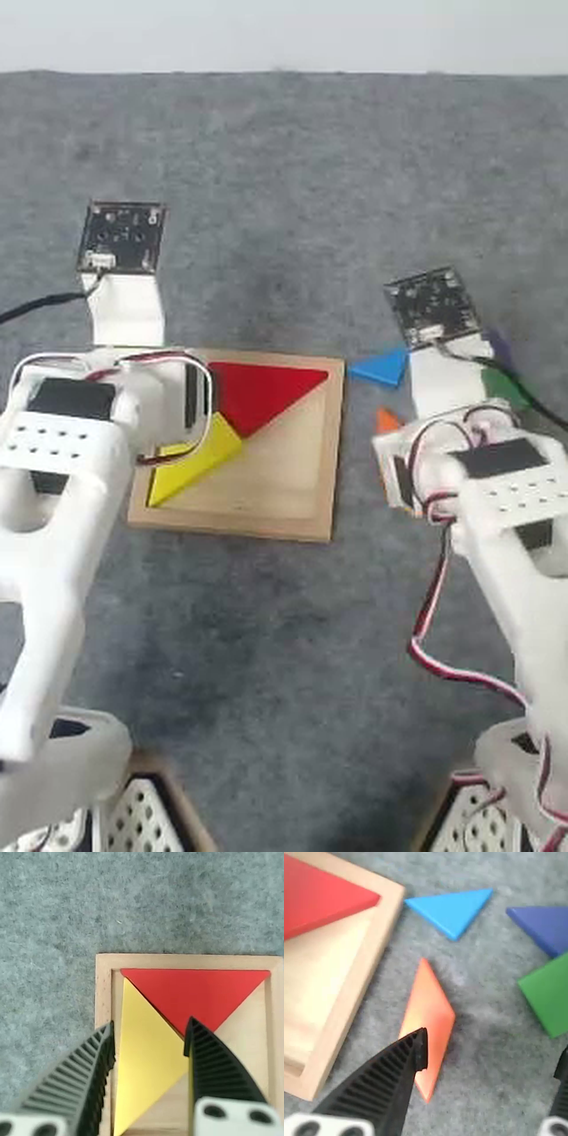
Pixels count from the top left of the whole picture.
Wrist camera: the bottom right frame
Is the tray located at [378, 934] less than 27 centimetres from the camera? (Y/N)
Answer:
Y
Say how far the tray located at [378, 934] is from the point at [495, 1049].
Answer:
About 8.9 centimetres
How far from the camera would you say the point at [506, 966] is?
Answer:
About 14.8 centimetres
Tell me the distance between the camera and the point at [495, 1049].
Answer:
About 14.7 centimetres
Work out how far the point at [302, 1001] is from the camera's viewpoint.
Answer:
About 15.1 centimetres
